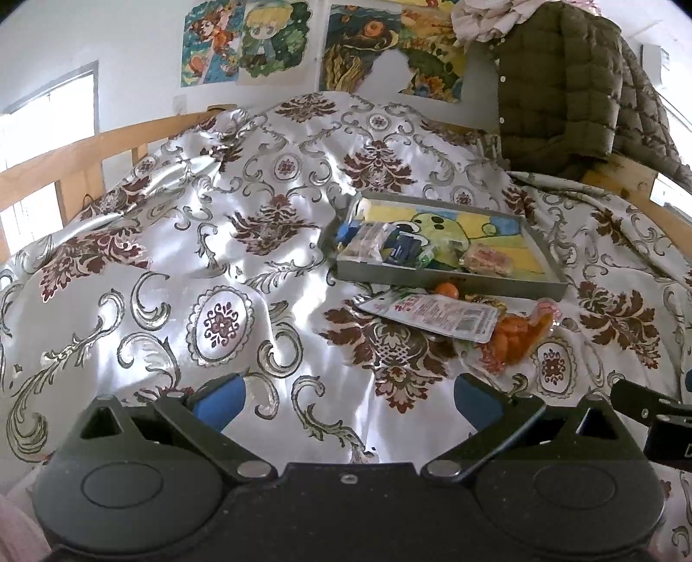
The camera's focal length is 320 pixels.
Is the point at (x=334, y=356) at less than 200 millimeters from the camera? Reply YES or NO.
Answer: NO.
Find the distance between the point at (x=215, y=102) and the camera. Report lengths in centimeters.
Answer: 100.0
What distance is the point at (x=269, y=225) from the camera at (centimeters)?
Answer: 54.1
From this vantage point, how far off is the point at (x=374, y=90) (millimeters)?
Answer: 1004
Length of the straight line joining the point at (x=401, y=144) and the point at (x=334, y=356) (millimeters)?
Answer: 602
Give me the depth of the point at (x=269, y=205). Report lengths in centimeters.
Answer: 58.0
